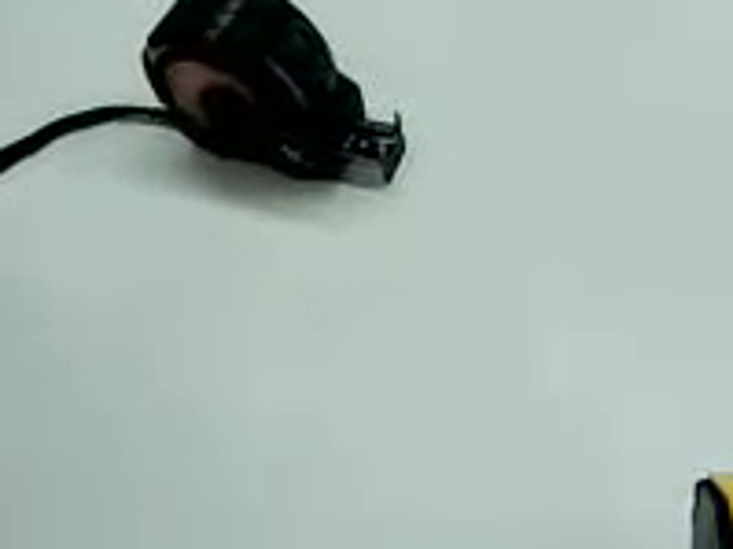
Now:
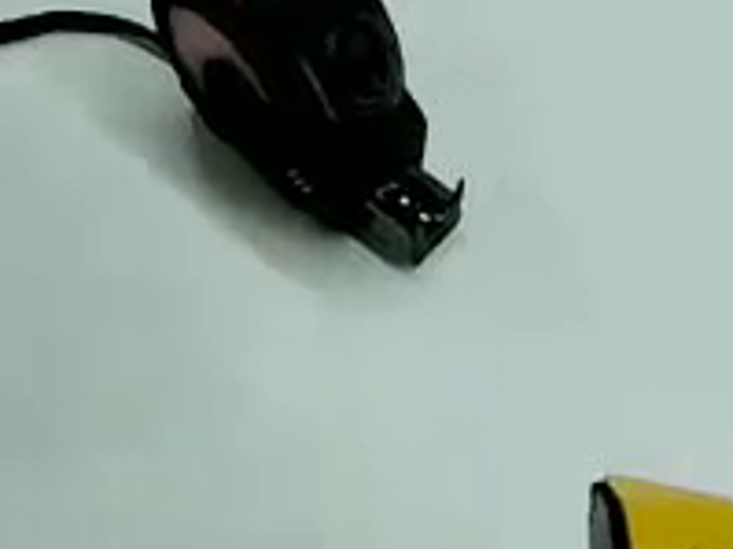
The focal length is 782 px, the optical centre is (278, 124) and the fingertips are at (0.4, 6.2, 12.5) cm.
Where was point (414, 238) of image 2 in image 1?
[381, 163]
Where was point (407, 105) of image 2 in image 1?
[341, 79]
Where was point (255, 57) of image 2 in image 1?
[240, 72]
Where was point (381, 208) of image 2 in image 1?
[351, 153]
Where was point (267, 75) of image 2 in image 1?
[251, 83]
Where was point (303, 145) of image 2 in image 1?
[287, 126]
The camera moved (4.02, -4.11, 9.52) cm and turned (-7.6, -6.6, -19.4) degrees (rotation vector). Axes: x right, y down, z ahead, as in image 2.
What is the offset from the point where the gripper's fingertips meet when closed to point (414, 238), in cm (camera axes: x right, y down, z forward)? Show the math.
Same point in image 1: (381, 163)
Lens distortion: small
Without the rotation = (381, 163) rotated by (7.6, 6.6, 19.4) degrees = (471, 109)
Shift in y = 109 - 238 = -129 px
Pixels from centre = 109 - 124 = -15 px
Depth = (focal length * move down - pixels from centre * move ahead) / shift = (782 * (-4.11) - (-15) * 9.52) / (-129) = (-3214.02 - (-142.8)) / (-129) = -3071.22 / (-129) = 23.8 cm
Right of the camera = (x - centre x) * depth / focal length = (414 - 278) * 23.8 / 782 = 4.1 cm
Down from the camera = (y - centre y) * depth / focal length = (238 - 124) * 23.8 / 782 = 3.5 cm
Offset = (right, down, depth) - fingertips = (4.1, 3.5, 23.8) - (0.4, 6.2, 12.5) = (3.7, -2.7, 11.3) cm
Would closing now pinch that exact spot? no
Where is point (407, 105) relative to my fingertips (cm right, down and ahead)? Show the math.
Same point in image 1: (341, 79)
Lens distortion: small
Without the rotation = (341, 79) rotated by (7.6, 6.6, 19.4) degrees = (463, 14)
Shift in y = 14 - 105 = -91 px
Pixels from centre = 14 - 124 = -110 px
Depth = (focal length * move down - pixels from centre * move ahead) / shift = (782 * (-4.11) - (-110) * 9.52) / (-91) = (-3214.02 - (-1047.2)) / (-91) = -2166.82 / (-91) = 23.8 cm
Right of the camera = (x - centre x) * depth / focal length = (407 - 278) * 23.8 / 782 = 3.9 cm
Down from the camera = (y - centre y) * depth / focal length = (105 - 124) * 23.8 / 782 = -0.6 cm
Offset = (right, down, depth) - fingertips = (3.9, -0.6, 23.8) - (0.4, 6.2, 12.5) = (3.5, -6.8, 11.3) cm
Would closing now pinch that exact spot? no
